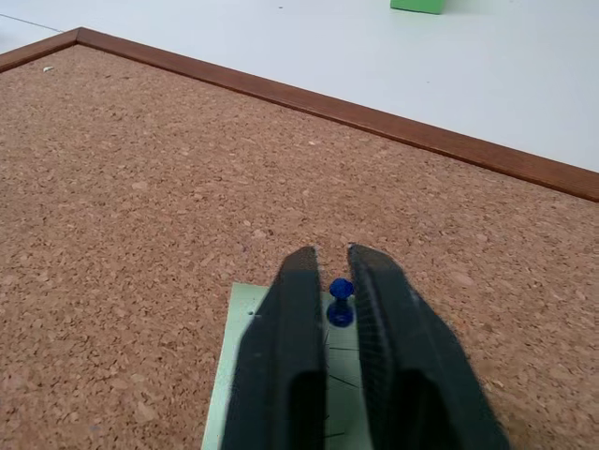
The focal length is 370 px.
**Question:** When you look at this picture and think about how far things are from the camera, which would you say is nearer, point (x=351, y=312) or point (x=325, y=206)? Answer in JSON.
**Answer:** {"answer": "point (x=351, y=312)"}

**Question:** Would point (x=400, y=104) be more than 9 cm from the camera in this shot? Answer in JSON.
**Answer:** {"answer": true}

**Question:** What's the distance to the blue pushpin at (x=341, y=300) from the camera position, in centimeters? Answer in JSON.
**Answer:** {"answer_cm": 10.0}

**Question:** The blue pushpin at (x=341, y=300) and point (x=303, y=102): distance, in centimeters? Answer in JSON.
**Answer:** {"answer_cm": 11.6}

**Question:** Is it the case that point (x=303, y=102) lies farther from the camera than point (x=577, y=195)? Answer in JSON.
**Answer:** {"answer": true}

